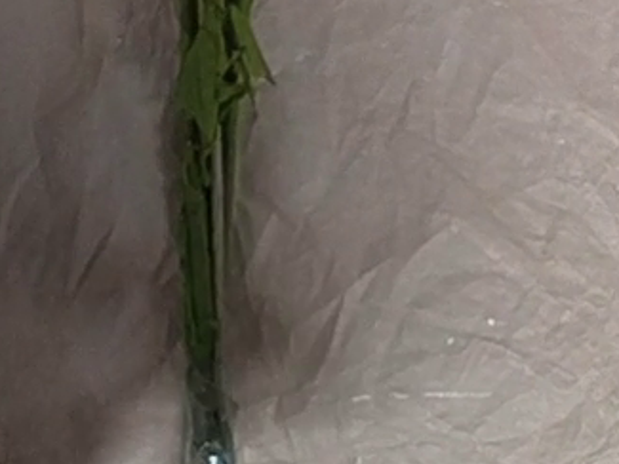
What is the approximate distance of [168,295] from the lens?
3.89 inches

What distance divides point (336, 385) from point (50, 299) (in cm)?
4.9

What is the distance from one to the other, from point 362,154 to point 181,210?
2.9cm

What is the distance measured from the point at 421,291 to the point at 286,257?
24 mm

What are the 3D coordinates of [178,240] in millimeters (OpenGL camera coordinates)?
(-20, -1, -97)

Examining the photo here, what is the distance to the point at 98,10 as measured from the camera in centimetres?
8.5

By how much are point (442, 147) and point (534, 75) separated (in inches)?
0.82

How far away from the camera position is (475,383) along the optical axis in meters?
0.115

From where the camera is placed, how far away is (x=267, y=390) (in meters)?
0.107

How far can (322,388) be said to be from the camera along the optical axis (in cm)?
10.9

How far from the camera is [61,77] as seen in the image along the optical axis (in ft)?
0.282

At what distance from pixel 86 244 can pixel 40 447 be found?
0.121 ft

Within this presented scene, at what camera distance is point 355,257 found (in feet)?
0.342

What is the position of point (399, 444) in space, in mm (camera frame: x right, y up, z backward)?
(17, -39, -115)

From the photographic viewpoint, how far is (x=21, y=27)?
8.2cm

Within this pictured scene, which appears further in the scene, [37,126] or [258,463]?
[258,463]

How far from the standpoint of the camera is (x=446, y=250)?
107 millimetres

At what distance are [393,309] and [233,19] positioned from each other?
0.053 metres

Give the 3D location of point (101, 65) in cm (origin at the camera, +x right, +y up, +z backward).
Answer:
(-2.9, 2.4, -8.7)
